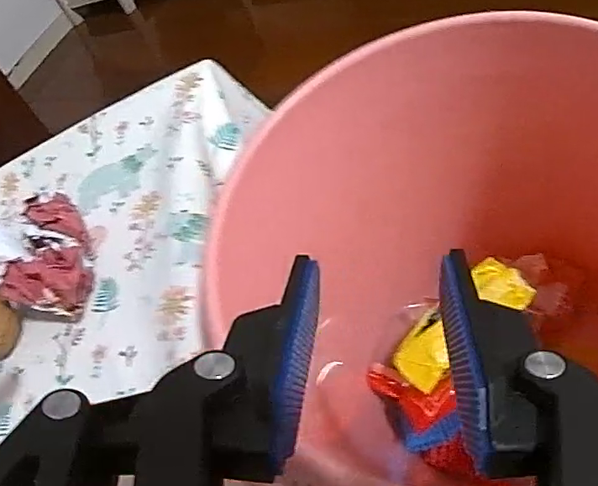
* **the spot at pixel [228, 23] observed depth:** 1.405 metres
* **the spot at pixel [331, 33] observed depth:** 1.183 metres
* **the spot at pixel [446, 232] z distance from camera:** 0.340 metres
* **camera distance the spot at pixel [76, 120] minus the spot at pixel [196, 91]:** 1.129 metres
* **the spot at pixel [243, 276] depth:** 0.216 metres
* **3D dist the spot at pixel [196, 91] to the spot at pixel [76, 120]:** 1.313 metres
